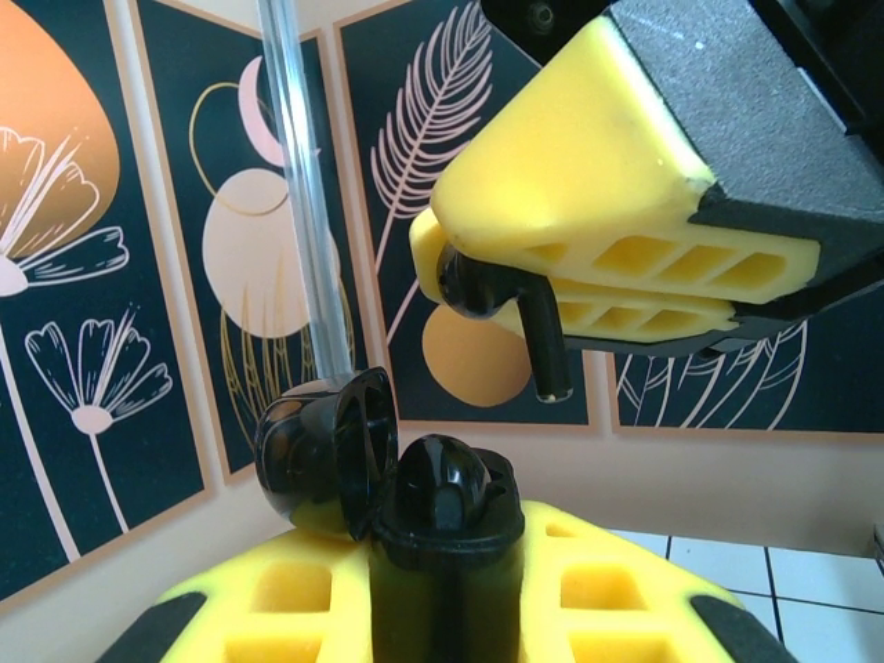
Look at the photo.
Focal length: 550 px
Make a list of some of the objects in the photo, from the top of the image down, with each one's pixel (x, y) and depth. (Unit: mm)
- clear plastic tube: [308, 217]; 869 mm
- black plastic cap: [326, 450]; 80 mm
- black plastic cap: [450, 504]; 75 mm

